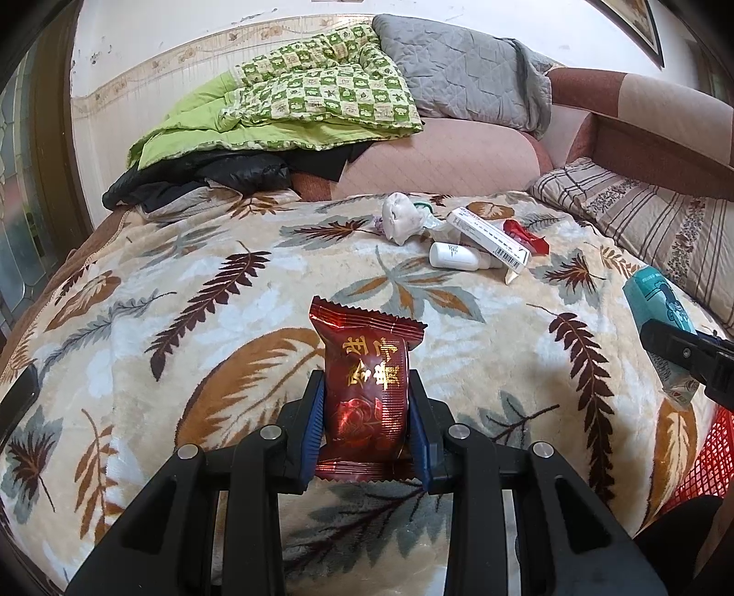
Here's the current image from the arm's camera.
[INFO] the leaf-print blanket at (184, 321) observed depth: 236 mm
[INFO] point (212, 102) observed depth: 519 mm
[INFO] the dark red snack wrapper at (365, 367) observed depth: 99 mm
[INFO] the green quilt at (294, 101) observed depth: 479 mm
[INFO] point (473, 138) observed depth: 626 mm
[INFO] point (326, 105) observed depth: 492 mm
